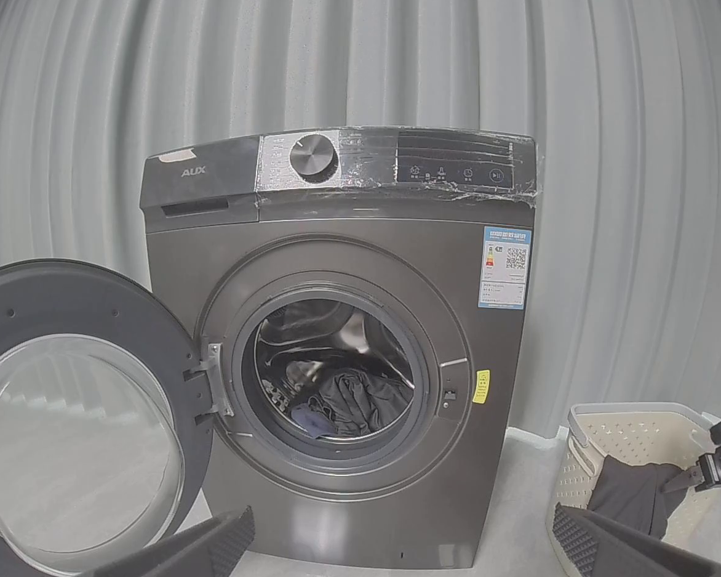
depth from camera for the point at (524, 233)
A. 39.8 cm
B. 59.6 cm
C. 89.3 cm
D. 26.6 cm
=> A
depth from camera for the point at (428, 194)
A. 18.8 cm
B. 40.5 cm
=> B
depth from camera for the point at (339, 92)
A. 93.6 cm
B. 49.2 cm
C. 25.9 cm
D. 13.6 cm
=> A
